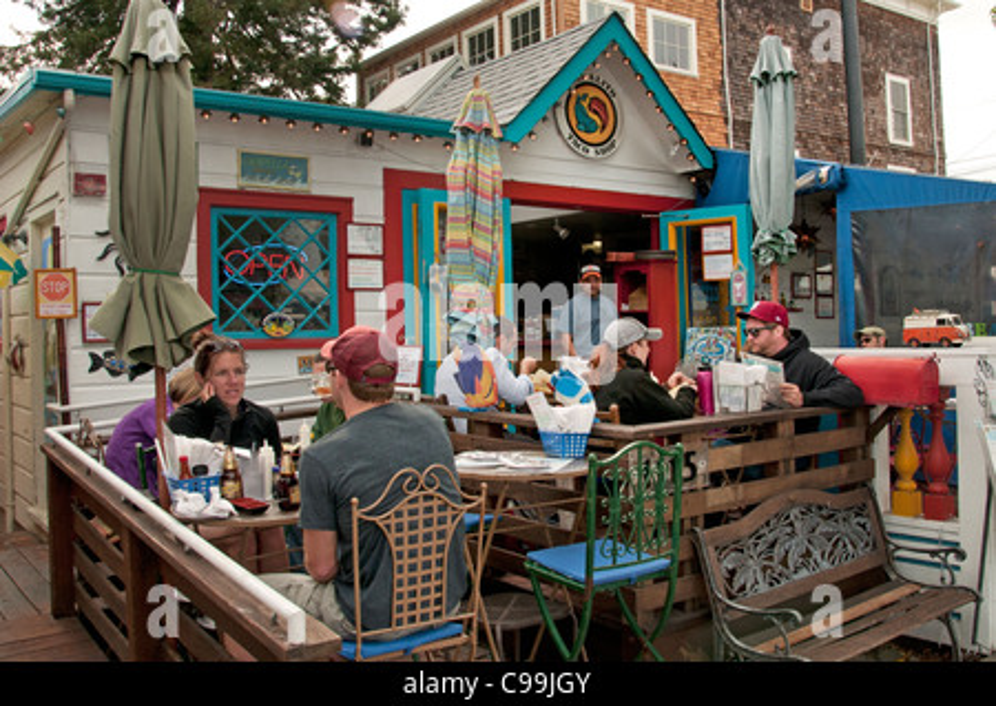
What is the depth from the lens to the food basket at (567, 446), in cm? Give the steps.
Edges: (541, 442), (587, 445)
Actual size across the line of sight ≈ 23.3 cm
Apparent size = √((587 − 541)² + (445 − 442)²) = 46 px
Focal length ≈ 840 px
Distance from the camera = focal length × actual size ÷ apparent size = 840 × 23.3 ÷ 46 = 425.5 cm
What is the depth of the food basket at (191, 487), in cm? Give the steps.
Edges: (169, 488), (220, 485)
Actual size across the line of sight ≈ 20.8 cm
Apparent size = √((220 − 169)² + (488 − 485)²) = 51 px
Distance from the camera = focal length × actual size ÷ apparent size = 840 × 20.8 ÷ 51 = 342.6 cm
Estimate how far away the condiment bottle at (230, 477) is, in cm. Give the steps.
Edges: (231, 447), (231, 501)
Actual size across the line of sight ≈ 23.7 cm
Apparent size = 501 − 447 = 54 px
Distance from the camera = focal length × actual size ÷ apparent size = 840 × 23.7 ÷ 54 = 368.7 cm
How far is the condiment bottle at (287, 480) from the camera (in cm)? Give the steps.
Edges: (286, 451), (288, 511)
Actual size across the line of sight ≈ 26.0 cm
Apparent size = √((288 − 286)² + (511 − 451)²) = 60 px
Distance from the camera = focal length × actual size ÷ apparent size = 840 × 26.0 ÷ 60 = 364.0 cm
